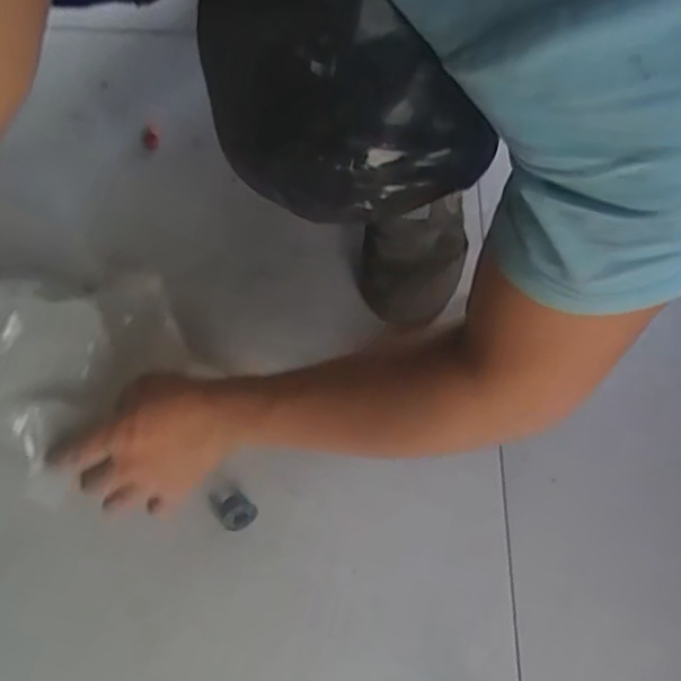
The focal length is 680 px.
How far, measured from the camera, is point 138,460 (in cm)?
50.1

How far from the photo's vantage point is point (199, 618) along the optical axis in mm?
570

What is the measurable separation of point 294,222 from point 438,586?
15.54 inches

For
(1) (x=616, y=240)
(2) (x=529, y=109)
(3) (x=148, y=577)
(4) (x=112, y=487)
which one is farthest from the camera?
(3) (x=148, y=577)

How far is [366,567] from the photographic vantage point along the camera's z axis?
23.29 inches

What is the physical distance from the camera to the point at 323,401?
0.450 metres

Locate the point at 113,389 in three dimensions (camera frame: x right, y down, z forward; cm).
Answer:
(-19.6, 4.2, 58.7)

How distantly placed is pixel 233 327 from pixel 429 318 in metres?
0.202

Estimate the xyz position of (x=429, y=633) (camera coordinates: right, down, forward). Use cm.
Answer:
(7.4, 24.5, 57.0)

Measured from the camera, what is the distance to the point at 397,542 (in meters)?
0.601

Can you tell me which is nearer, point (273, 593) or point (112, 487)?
point (112, 487)

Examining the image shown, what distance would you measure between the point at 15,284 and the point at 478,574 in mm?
460

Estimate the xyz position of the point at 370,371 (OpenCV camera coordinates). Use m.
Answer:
(0.019, 0.020, 0.438)

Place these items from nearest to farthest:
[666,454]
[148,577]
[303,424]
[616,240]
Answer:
[616,240] < [303,424] < [148,577] < [666,454]

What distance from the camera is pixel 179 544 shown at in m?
0.587

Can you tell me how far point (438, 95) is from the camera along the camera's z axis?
283mm

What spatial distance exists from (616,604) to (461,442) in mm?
300

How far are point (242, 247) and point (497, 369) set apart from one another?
0.413 metres

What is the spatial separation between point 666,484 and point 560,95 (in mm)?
503

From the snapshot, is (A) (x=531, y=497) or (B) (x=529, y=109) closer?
(B) (x=529, y=109)

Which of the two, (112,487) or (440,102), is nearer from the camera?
(440,102)

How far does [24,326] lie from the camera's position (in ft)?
1.720

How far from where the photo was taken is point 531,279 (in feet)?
1.043
